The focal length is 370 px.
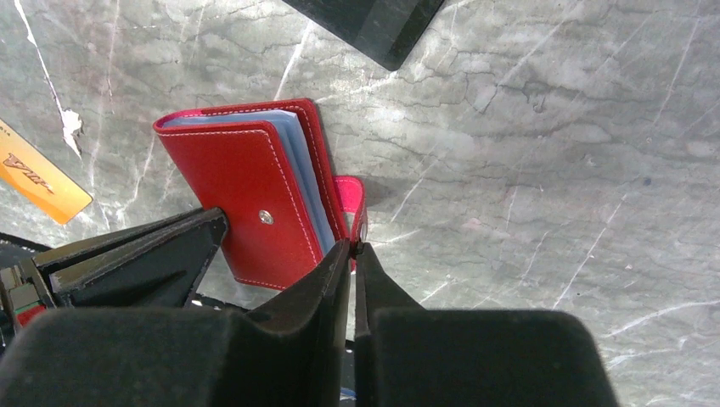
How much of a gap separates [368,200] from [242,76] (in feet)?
0.27

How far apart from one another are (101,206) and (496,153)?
247mm

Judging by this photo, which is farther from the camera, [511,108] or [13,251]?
[13,251]

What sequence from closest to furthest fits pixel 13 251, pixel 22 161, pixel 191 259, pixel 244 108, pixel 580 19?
pixel 580 19 → pixel 244 108 → pixel 191 259 → pixel 22 161 → pixel 13 251

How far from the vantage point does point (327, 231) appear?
0.19m

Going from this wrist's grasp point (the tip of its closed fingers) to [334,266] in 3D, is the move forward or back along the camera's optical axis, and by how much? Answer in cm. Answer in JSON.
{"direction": "back", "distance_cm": 4.0}

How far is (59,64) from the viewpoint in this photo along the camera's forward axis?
0.18m

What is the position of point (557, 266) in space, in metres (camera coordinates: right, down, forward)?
(0.096, 0.033, 0.185)

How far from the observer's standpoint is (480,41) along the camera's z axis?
13.3 centimetres

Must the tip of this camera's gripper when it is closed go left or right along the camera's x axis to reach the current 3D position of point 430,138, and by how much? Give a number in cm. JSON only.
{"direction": "right", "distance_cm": 3.3}

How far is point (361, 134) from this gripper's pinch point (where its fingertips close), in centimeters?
5.2

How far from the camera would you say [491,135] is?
6.03 inches

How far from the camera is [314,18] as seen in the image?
13.5 centimetres

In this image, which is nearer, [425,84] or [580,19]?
[580,19]

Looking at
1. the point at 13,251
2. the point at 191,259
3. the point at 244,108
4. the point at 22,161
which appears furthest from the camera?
the point at 13,251

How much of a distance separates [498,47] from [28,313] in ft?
0.64

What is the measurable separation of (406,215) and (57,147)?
21.1 cm

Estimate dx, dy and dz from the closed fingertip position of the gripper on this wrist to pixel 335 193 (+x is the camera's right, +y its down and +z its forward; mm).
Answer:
(-10, -23, 36)

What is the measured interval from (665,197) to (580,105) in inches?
2.26

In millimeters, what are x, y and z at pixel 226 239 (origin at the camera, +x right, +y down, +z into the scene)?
(-80, 22, 209)

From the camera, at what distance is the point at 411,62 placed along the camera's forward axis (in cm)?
14.3

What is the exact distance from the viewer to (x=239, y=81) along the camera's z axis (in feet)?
0.54

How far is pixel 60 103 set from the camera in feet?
0.65

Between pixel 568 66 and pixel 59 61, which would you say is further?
pixel 59 61

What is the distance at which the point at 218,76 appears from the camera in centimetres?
16.6

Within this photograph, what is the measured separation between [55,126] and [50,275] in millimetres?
104

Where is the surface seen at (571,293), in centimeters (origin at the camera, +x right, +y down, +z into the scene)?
(10.8, 4.9, 19.3)
